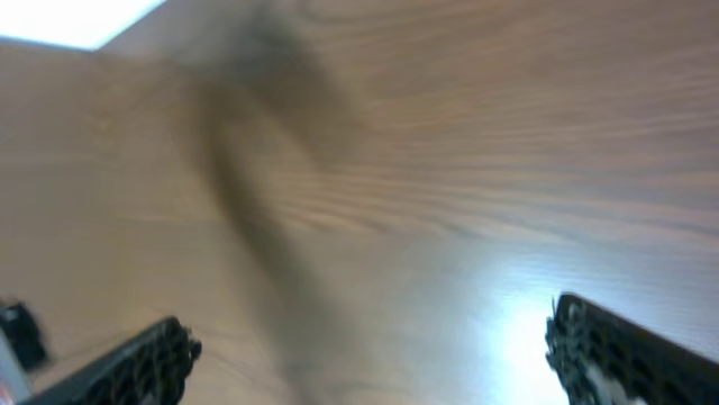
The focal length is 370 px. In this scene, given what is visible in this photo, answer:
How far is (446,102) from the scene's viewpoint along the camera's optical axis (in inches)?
12.56

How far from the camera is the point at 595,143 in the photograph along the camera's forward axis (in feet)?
0.851

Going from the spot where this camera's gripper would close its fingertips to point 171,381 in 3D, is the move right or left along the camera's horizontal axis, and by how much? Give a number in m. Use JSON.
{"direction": "left", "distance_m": 0.044}

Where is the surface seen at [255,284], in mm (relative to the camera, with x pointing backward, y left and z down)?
(-529, 146, 121)

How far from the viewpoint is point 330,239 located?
1.398 feet

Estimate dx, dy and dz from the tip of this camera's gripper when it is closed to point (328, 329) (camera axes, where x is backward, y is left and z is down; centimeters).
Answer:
(-35.9, 3.4, 12.5)

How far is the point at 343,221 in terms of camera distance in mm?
410

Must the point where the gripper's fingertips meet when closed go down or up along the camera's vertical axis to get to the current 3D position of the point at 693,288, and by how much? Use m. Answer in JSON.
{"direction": "down", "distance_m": 0.024}

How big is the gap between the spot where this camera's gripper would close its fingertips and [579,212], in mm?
245

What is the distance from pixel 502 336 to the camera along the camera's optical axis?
12.72 inches

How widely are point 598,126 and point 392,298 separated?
0.243 m

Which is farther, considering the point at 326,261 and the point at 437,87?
the point at 326,261

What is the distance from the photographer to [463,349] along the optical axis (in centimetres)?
34.8

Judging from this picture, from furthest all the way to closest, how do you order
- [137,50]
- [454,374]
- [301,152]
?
[137,50]
[301,152]
[454,374]

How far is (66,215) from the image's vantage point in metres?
0.730

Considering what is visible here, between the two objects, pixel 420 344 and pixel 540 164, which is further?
pixel 420 344

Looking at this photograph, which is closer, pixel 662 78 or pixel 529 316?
pixel 662 78

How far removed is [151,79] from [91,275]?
44.8 cm

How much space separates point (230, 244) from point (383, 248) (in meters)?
0.275

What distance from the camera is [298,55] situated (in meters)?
0.410

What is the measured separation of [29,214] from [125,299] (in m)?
0.257

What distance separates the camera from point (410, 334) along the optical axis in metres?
0.381

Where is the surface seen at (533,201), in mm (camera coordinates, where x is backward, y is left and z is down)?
(-290, -141, 1)

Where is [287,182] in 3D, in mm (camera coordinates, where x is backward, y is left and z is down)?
(-454, 86, -22)

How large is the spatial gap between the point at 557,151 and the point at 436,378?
0.250 m

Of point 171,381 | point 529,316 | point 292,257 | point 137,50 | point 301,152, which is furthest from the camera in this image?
point 137,50

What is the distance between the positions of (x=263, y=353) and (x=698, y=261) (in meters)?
0.513
